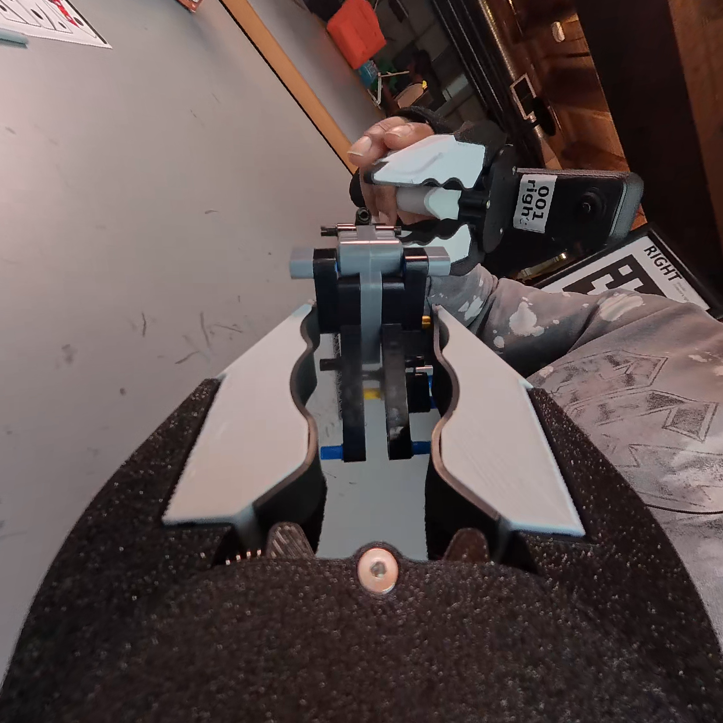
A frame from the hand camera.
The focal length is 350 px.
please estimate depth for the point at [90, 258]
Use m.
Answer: 0.167 meters.
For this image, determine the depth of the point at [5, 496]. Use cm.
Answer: 11.1 centimeters.
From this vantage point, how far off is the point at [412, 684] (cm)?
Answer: 4.3 centimeters.
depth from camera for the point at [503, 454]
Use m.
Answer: 0.074 meters.
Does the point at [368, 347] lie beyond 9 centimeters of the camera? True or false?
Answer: True.
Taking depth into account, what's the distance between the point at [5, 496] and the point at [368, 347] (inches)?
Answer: 4.7 inches.
